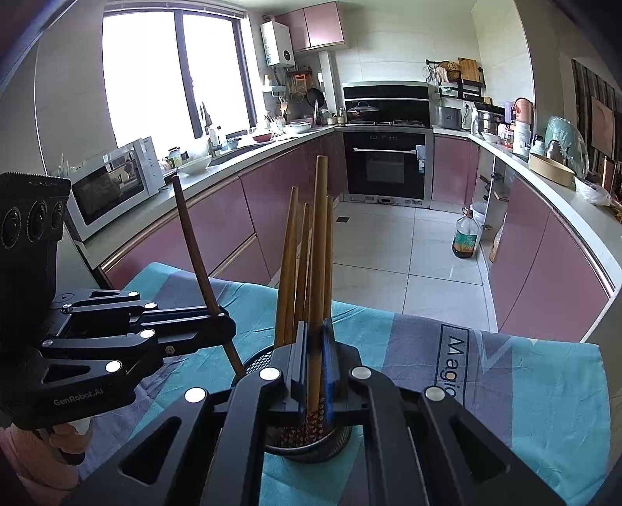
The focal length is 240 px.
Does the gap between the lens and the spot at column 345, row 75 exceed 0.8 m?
Yes.
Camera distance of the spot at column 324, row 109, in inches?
The depth is 88 in.
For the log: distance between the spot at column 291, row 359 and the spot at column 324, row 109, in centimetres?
About 281 cm apart.
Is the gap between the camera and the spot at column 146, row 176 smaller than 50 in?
Yes.
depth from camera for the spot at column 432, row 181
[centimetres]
The camera is 195 cm from the spot at column 432, row 181.
